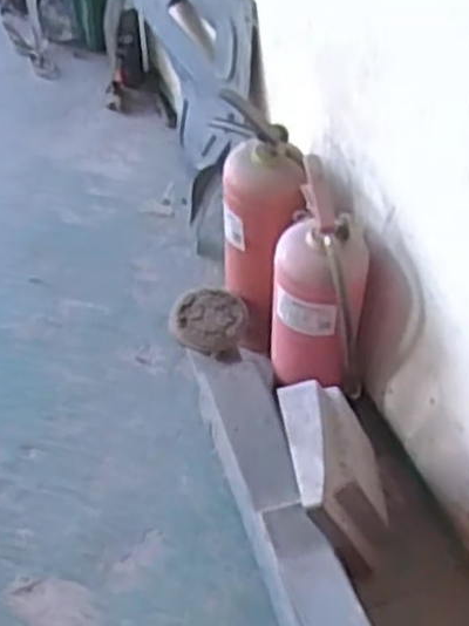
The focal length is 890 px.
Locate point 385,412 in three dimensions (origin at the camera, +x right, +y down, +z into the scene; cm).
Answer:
(23.7, 15.7, 140.7)

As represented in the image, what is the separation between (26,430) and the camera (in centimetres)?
149.7

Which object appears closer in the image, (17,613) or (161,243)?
(17,613)

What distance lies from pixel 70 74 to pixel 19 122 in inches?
7.23

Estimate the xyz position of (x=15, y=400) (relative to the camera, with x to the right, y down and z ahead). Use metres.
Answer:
(-0.379, 0.152, 1.526)

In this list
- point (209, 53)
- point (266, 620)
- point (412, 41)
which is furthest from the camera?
point (209, 53)

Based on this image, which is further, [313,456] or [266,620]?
[266,620]

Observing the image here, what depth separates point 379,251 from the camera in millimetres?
1289

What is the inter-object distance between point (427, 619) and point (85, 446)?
60.8 centimetres

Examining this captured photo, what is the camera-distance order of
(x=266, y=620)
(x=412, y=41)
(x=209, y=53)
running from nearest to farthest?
1. (x=412, y=41)
2. (x=266, y=620)
3. (x=209, y=53)

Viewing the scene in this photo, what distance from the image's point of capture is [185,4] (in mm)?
1636

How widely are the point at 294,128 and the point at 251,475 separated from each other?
0.539m

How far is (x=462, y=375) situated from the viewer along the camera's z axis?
116.5 cm

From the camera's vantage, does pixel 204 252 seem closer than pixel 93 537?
No

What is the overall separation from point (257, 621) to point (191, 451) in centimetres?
31.1

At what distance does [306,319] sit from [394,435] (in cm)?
27.9

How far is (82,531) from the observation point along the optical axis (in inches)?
53.46

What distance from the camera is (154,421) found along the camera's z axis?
1519mm

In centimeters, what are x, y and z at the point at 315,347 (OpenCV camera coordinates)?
(12.6, 5.5, 139.3)

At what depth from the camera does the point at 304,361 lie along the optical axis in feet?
4.576

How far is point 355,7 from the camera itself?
3.759ft

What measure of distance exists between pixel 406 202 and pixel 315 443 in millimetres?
333

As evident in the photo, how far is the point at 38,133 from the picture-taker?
200.1 cm
